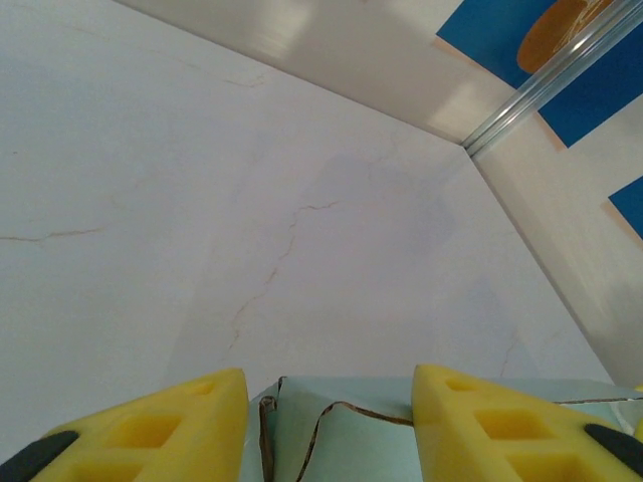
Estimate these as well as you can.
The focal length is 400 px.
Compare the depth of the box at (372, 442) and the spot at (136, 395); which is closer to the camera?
The box at (372, 442).
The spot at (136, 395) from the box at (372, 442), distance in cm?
About 15.3 cm.
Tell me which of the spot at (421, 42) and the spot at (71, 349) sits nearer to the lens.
The spot at (71, 349).
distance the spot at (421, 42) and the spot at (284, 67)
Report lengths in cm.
About 20.8 cm.
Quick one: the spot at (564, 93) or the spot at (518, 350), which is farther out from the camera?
The spot at (564, 93).
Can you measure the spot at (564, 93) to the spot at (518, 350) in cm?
About 50.8 cm.
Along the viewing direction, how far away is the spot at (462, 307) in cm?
About 42.9 cm.
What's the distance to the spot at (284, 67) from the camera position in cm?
About 54.1 cm.
